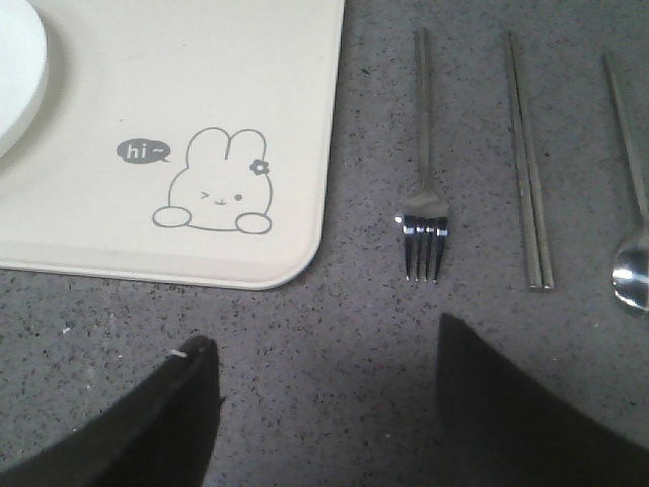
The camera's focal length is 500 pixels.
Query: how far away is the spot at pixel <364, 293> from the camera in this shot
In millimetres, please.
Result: Around 265 mm.
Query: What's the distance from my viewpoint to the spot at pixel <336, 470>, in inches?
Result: Around 9.0 in.
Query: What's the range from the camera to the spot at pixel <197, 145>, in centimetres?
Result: Around 30.5 cm.
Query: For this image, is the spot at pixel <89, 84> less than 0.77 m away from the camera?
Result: Yes.
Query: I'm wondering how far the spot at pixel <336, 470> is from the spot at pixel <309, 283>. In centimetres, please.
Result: Around 9.0 cm.
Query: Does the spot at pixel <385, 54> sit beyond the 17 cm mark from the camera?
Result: Yes.
